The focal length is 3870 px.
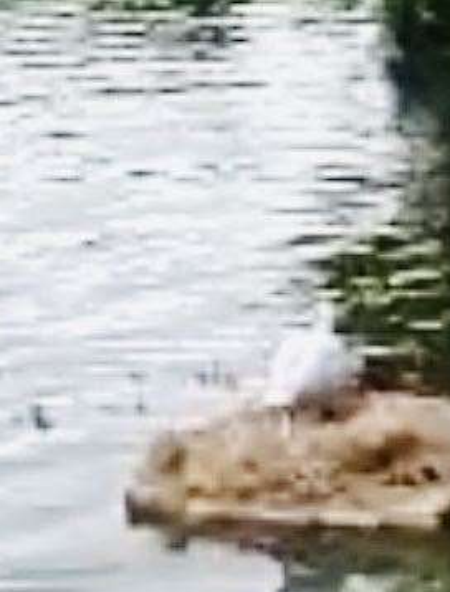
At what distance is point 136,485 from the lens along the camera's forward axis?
988 cm

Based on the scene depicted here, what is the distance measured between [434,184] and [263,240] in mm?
1610

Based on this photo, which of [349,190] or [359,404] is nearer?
[359,404]

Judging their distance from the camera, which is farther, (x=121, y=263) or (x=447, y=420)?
(x=121, y=263)

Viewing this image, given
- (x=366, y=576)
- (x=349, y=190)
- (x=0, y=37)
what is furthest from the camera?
(x=0, y=37)

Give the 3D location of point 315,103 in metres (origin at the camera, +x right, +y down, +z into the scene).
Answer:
(0.42, -0.89, 17.92)

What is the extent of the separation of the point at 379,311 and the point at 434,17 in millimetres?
7681

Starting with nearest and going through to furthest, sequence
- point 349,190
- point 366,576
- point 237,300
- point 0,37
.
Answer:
point 366,576, point 237,300, point 349,190, point 0,37

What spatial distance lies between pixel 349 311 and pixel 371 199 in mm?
2451

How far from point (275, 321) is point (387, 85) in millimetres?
6365

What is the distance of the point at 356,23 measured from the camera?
21153 millimetres

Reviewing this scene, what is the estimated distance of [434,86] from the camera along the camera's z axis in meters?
18.6

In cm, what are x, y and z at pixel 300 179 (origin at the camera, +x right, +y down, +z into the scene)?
(30, -47, 1555)

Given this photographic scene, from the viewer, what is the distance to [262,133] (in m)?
16.9

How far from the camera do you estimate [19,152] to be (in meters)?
16.5

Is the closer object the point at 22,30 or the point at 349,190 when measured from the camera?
the point at 349,190

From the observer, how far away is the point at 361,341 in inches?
477

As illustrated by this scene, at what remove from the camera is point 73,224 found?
1452cm

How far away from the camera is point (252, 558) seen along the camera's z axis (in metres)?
9.34

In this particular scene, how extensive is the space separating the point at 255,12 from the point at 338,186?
6.80 m

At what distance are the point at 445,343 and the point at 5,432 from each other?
70.9 inches

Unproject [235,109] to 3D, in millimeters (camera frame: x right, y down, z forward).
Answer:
(49, -845, 17650)

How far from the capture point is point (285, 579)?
360 inches
